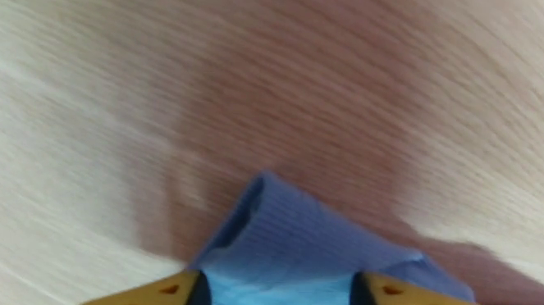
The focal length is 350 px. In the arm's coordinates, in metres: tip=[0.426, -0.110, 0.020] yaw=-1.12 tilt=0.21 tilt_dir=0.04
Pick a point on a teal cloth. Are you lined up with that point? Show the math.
Teal cloth: pixel (298, 248)
Where the gripper would land: (283, 284)
Gap right in the picture ~ 0.004 m
Gap up in the picture ~ 0.013 m
Picture right, in the arm's axes = (cos(yaw), sin(yaw)) = (cos(-1.12), sin(-1.12)) = (0.436, -0.900)
Picture up, in the arm's axes = (-sin(yaw), cos(yaw)) = (0.900, 0.436)
Move = gap right * picture right + gap up * picture up = 0.004 * (0.436, -0.900) + 0.013 * (0.900, 0.436) = (0.013, 0.002) m
Goal = tip + move = (0.426, -0.110) + (0.013, 0.002) = (0.439, -0.108) m
Length of the move = sqrt(0.013**2 + 0.002**2) = 0.013 m
Lined up (within 0.02 m)? 0.013 < 0.02, so yes
